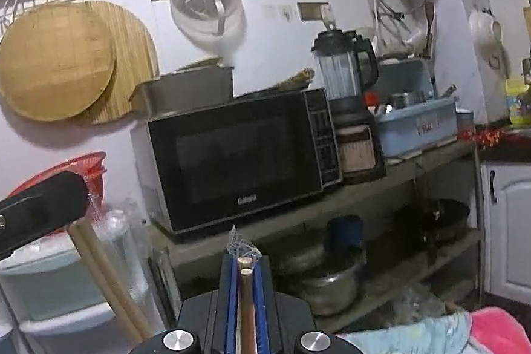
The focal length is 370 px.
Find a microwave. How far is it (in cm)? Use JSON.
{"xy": [241, 159], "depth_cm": 85.5}
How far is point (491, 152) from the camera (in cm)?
116.5
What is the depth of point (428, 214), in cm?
133.7
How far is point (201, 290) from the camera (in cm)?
108.8
